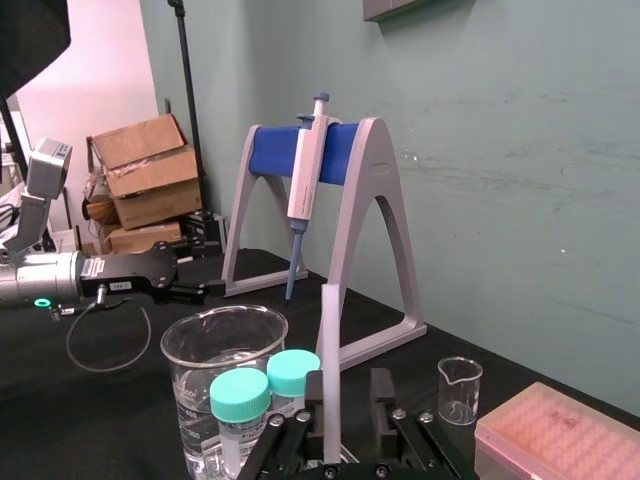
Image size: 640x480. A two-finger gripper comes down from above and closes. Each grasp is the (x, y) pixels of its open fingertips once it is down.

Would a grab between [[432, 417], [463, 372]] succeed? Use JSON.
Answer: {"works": true}

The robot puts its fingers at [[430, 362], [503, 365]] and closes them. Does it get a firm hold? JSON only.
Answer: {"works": false, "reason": "misses"}

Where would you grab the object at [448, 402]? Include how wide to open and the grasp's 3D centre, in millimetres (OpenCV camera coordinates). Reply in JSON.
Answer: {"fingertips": [[425, 390], [491, 401]], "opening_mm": 59, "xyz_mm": [125, 140, 367]}

